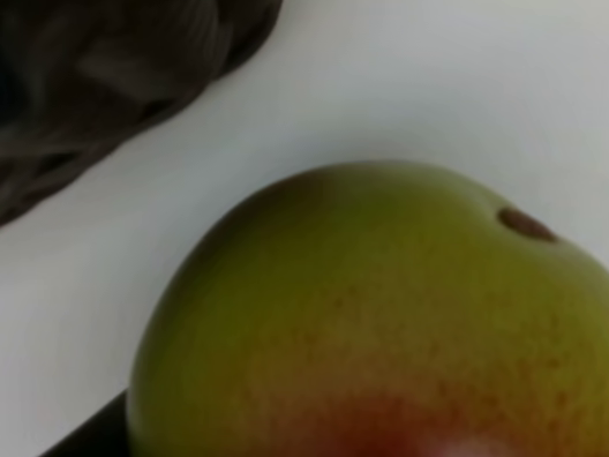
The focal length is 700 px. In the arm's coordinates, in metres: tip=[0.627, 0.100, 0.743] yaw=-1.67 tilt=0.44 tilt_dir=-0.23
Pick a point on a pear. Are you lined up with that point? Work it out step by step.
Pear: at (398, 339)
Spot straight below the gripper: (396, 393)
Error right in the picture ≈ -0.005 m
Error up in the picture ≈ 0.016 m
Picture right, in the arm's axes = (cos(yaw), sin(yaw)) = (cos(-1.67), sin(-1.67)) = (-0.099, -0.995)
Picture up, in the arm's axes = (-sin(yaw), cos(yaw)) = (0.995, -0.099)
Move = error right × picture right + error up × picture up = -0.005 × (-0.099, -0.995) + 0.016 × (0.995, -0.099) = (0.016, 0.003) m
New position = tip + move = (0.627, 0.100) + (0.016, 0.003) = (0.643, 0.103) m
Distance to move = √(0.016² + 0.003²) = 0.016 m
Lined up (within 0.02 m)? 0.016 < 0.02, so yes
